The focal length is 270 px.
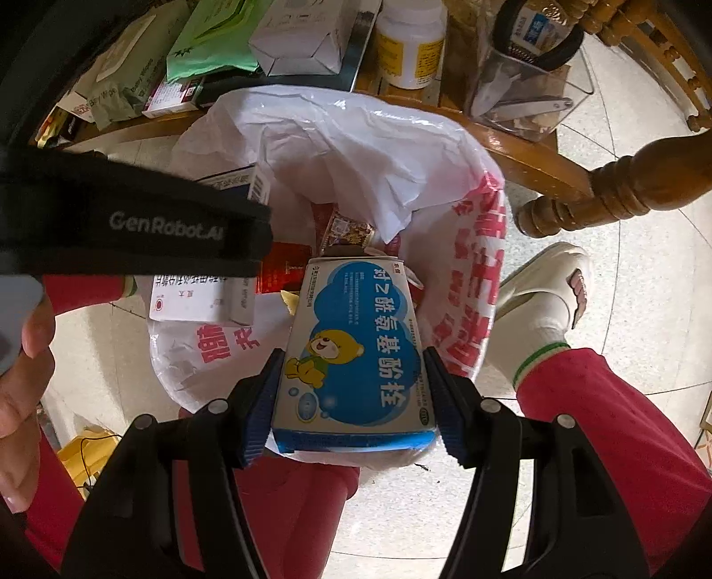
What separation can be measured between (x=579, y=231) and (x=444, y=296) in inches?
13.17

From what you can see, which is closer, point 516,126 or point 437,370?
point 437,370

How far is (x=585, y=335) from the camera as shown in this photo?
341 millimetres

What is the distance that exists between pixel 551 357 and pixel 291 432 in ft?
0.79

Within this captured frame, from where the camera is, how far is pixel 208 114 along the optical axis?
0.462ft

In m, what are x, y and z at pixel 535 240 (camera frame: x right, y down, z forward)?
(0.266, -0.067, 0.342)

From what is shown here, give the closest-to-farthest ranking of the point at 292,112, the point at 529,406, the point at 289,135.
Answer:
the point at 292,112
the point at 289,135
the point at 529,406

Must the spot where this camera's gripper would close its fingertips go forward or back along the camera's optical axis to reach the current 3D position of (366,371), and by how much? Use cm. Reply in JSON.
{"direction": "back", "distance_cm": 2.2}

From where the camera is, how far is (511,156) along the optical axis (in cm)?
18.0

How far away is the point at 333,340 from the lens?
0.12m

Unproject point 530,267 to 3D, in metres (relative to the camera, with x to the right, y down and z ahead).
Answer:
(0.245, -0.026, 0.331)

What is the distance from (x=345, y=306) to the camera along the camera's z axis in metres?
0.14

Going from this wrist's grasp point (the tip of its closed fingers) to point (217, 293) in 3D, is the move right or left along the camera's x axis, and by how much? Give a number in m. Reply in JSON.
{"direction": "left", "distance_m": 0.063}

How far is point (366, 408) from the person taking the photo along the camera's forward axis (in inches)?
3.77

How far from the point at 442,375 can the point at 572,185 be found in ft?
0.71

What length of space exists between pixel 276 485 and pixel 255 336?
0.17 m

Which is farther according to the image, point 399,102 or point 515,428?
point 399,102

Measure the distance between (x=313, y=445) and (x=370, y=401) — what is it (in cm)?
2.9

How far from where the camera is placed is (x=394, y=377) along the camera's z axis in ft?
0.34

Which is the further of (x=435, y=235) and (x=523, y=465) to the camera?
(x=523, y=465)

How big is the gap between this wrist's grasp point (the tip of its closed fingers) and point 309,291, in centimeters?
4.5

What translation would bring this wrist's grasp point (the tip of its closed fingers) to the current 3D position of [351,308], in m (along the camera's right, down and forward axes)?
(-0.004, -0.025, 0.004)

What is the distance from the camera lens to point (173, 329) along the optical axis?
0.17 m

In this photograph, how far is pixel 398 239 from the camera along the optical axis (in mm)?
287

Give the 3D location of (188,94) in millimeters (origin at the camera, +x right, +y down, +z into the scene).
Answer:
(-163, -186, 179)

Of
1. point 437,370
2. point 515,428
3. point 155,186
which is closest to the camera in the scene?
point 155,186

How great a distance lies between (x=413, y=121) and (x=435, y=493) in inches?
21.44
